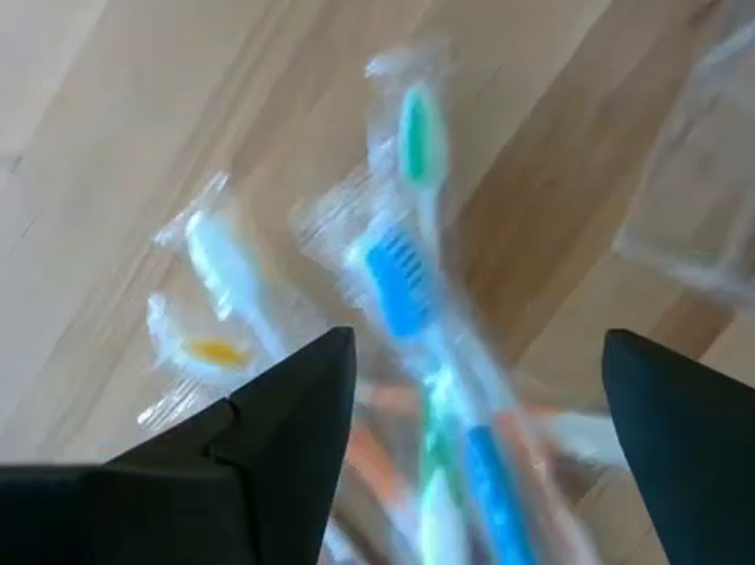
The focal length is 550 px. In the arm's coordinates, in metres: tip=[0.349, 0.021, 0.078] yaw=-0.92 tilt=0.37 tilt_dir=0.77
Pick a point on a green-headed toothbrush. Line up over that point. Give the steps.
Green-headed toothbrush: at (418, 139)
Going straight down, the gripper lands at: (469, 331)
Error right in the image ~ -0.015 m
Error up in the image ~ 0.058 m
Image right, in the arm's axes = (cos(yaw), sin(yaw)) = (cos(-0.92), sin(-0.92)) = (0.606, -0.796)
Image up, in the arm's axes = (-sin(yaw), cos(yaw)) = (0.796, 0.606)
Move = error right * image right + error up * image up = -0.015 * (0.606, -0.796) + 0.058 * (0.796, 0.606) = (0.037, 0.047) m
New position = tip + move = (0.349, 0.021) + (0.037, 0.047) = (0.386, 0.068) m
Length of the move = sqrt(0.037**2 + 0.047**2) = 0.060 m
Lined up already (within 0.02 m)? 0.060 >= 0.02, so no
